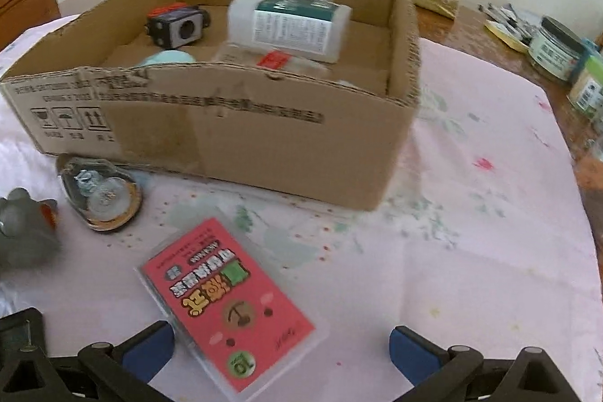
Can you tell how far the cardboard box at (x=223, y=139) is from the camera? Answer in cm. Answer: approximately 15.0 cm
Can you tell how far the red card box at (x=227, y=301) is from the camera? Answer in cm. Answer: approximately 14.7 cm
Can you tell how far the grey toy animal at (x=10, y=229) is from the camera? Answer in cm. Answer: approximately 12.7 cm
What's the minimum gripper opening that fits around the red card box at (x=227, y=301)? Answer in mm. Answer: approximately 46 mm
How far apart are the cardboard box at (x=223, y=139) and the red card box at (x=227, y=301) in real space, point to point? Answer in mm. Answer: approximately 75 mm
